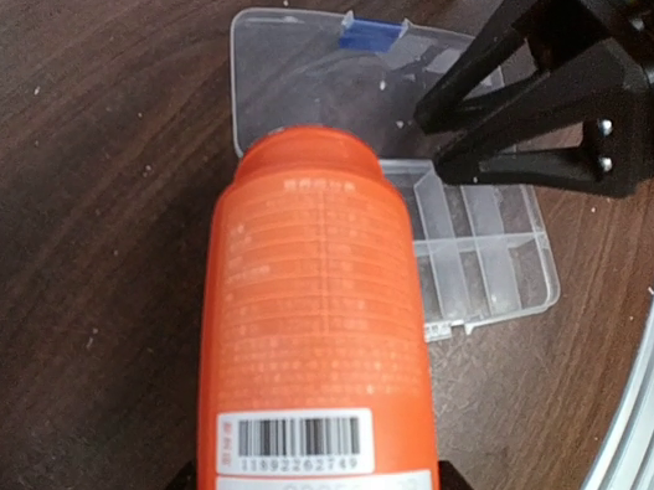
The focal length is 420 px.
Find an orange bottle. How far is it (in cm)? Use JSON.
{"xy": [315, 331], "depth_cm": 7.1}
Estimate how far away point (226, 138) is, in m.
0.16
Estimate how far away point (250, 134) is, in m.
0.16
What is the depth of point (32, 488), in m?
0.11
